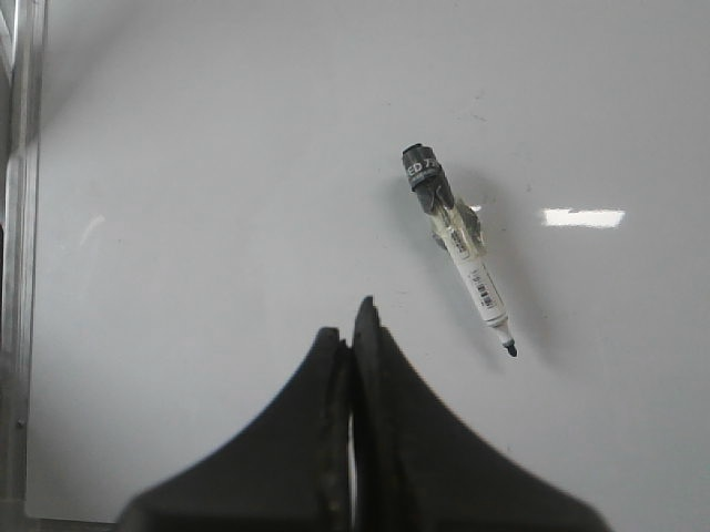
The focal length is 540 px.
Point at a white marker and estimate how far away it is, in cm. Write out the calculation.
Location: (462, 249)
Edges: (409, 147), (507, 315)
Size in pixels = √((507 − 409)² + (315 − 147)²) = 194 px
True size ≈ 11.7 cm
Distance from the camera = focal length × true size ÷ size in pixels = 540 × 11.7 ÷ 194 = 32.6 cm
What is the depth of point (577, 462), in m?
0.34
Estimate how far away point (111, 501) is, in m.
0.35
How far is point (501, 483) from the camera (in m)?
0.07
